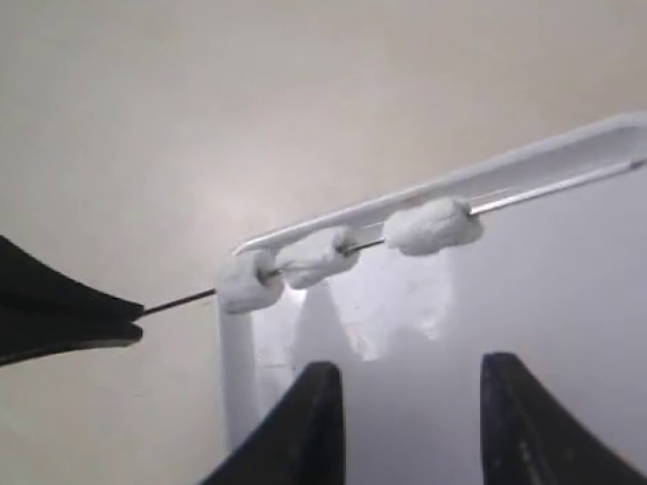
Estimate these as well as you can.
Suppose I mirror this picture across its vertical axis. Would the thin metal skewer at pixel 608,172 then appear on the right or left?
Left.
If this photo were printed as a transparency, would the thin metal skewer at pixel 608,172 appear on the right or left when viewed face-down?
Left.
Would taping a card over the left half of the image leave the white tray at pixel 620,283 mostly uncovered?
Yes.
